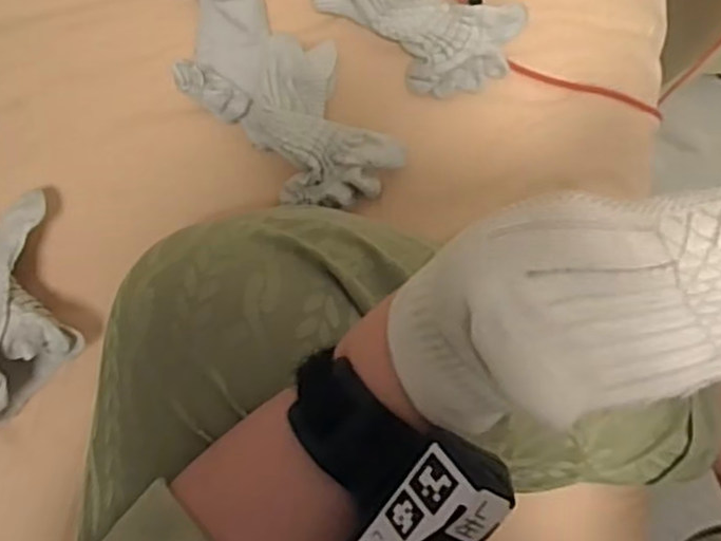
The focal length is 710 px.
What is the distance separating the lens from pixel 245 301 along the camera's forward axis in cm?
35.1

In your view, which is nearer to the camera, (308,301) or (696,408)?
(308,301)

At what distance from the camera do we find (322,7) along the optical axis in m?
0.525

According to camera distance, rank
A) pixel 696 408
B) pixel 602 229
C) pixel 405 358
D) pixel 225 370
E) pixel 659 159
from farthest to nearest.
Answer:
pixel 659 159 → pixel 696 408 → pixel 225 370 → pixel 405 358 → pixel 602 229

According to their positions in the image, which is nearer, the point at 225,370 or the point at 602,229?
the point at 602,229

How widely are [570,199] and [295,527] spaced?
0.548ft

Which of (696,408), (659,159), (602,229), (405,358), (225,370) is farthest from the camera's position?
(659,159)

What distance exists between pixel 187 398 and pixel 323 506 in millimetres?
91

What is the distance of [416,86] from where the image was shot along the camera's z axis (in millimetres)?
533

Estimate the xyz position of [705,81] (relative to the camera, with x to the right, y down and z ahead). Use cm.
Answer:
(48.9, -27.4, 107.0)

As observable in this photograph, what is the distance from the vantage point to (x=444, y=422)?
280 millimetres

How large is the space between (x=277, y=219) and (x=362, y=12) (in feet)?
0.689

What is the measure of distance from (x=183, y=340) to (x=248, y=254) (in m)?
0.056

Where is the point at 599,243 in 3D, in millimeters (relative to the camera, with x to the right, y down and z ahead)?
(69, -8, 217)

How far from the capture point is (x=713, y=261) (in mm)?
219

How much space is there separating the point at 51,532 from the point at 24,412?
0.106 meters

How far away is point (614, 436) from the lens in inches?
18.55

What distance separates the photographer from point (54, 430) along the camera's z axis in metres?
0.525

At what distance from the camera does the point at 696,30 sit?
948mm

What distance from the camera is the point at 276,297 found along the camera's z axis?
35.5cm

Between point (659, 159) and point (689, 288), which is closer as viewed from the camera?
point (689, 288)

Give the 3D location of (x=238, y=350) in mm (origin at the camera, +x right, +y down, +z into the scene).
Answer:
(-61, 38, 340)

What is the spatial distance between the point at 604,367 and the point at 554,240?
56 millimetres
